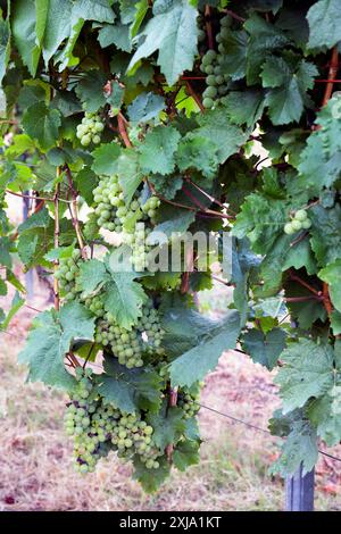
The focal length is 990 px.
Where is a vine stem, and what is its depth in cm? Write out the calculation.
Position in the image: (57, 243)
Edges: (56, 310), (57, 167)
Size in the image = √((57 − 56)² + (310 − 167)²) = 143 px
Actual size ≈ 21.3 cm
Distance from the camera = focal length × actual size / size in the image = 990 × 21.3 / 143 = 147.5 cm
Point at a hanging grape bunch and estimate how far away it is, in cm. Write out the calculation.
Position in the image: (105, 428)
Edges: (71, 400), (157, 467)
Size in the image = √((157 − 71)² + (467 − 400)²) = 109 px
Actual size ≈ 15.8 cm
Distance from the camera = focal length × actual size / size in the image = 990 × 15.8 / 109 = 143.5 cm
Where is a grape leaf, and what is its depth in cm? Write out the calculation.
Position in the image: (56, 343)
Edges: (34, 381), (77, 303)
Size in the image = √((77 − 34)² + (381 − 303)²) = 89 px
Actual size ≈ 12.3 cm
Distance from the camera = focal length × actual size / size in the image = 990 × 12.3 / 89 = 136.8 cm
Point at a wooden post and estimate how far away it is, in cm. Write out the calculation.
Position in the image: (299, 491)
Edges: (297, 510), (301, 466)
Size in the image = √((301 − 297)² + (510 − 466)²) = 44 px
Actual size ≈ 7.9 cm
Distance from the camera = focal length × actual size / size in the image = 990 × 7.9 / 44 = 177.8 cm
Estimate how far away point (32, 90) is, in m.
1.474
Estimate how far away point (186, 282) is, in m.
1.479
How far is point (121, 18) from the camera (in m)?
1.306
